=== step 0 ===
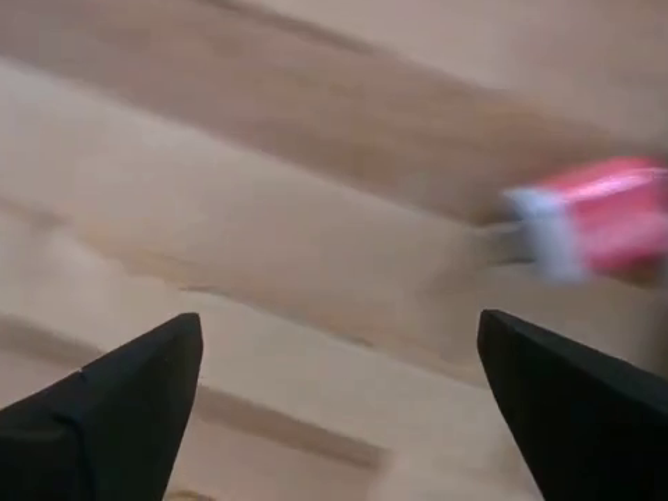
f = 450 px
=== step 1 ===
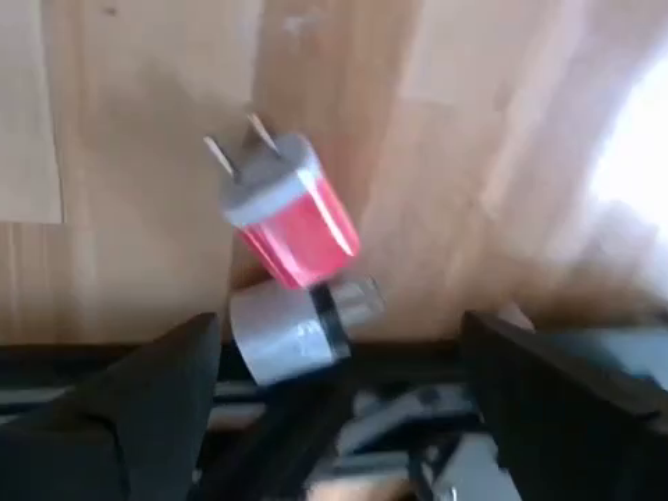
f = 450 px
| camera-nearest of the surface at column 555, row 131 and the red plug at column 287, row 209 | The red plug at column 287, row 209. |
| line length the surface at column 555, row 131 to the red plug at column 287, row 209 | 4.1 inches. |
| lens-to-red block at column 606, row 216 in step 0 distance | 5.2 inches. |
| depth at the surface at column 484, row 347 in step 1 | 3.8 inches. |
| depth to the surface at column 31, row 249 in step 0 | 6.3 inches. |
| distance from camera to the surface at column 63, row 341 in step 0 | 6.5 inches. |
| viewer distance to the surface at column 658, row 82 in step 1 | 6.4 inches. |
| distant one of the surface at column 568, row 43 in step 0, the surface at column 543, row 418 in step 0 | The surface at column 568, row 43 in step 0. |
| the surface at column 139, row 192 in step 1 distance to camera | 5.3 inches. |
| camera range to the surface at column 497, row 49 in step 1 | 5.5 inches. |
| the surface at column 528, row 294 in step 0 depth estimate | 6.5 inches. |
